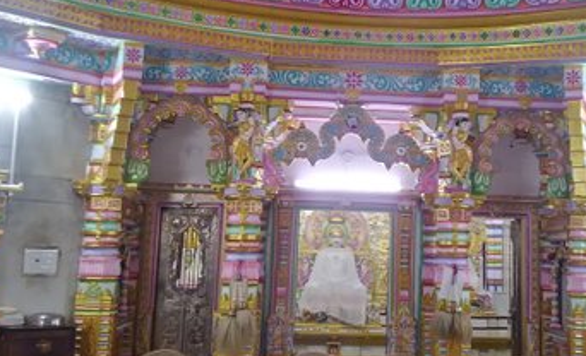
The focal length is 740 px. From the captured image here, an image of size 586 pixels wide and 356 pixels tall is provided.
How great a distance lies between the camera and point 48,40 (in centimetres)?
794

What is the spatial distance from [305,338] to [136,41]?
408 cm

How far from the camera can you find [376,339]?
9.18 m

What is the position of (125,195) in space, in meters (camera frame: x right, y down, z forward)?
(-1.95, 0.21, 8.88)

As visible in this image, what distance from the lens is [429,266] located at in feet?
29.1

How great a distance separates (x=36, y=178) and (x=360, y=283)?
13.1 ft

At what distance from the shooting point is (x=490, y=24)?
8358 millimetres

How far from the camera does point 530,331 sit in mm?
9099

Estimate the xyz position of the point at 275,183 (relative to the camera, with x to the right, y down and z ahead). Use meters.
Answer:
(-0.21, 0.07, 9.02)

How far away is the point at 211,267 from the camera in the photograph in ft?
30.9

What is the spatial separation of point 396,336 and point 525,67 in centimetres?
362

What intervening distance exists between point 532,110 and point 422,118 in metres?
1.36

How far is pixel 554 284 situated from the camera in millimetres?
9094

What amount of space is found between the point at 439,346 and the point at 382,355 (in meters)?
0.91

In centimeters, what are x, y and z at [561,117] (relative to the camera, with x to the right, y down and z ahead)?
(326, -74, 873)

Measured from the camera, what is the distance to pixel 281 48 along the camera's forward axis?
8.65 m

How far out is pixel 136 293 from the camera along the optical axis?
9.35 m

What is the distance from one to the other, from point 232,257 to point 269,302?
3.41 ft
